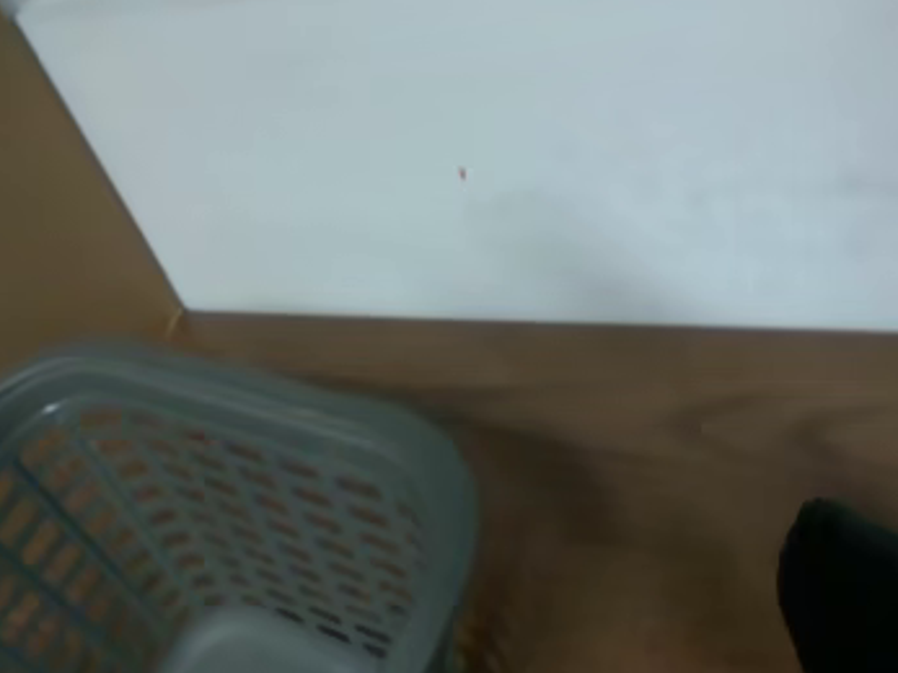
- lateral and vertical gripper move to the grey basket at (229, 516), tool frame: Left: 9cm, then down: 29cm
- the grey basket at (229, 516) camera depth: 50cm
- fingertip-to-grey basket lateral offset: Left: 9cm
